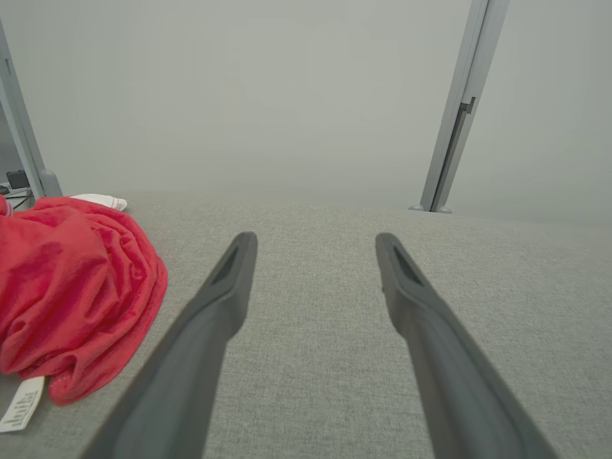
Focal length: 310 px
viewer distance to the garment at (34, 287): 21.1 cm
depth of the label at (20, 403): 20.1 cm
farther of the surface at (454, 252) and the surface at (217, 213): the surface at (217, 213)
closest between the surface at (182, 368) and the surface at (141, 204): the surface at (182, 368)
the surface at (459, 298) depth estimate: 29.2 cm
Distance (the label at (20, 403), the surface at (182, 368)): 22.4 cm
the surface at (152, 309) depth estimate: 27.1 cm
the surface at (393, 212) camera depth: 45.6 cm
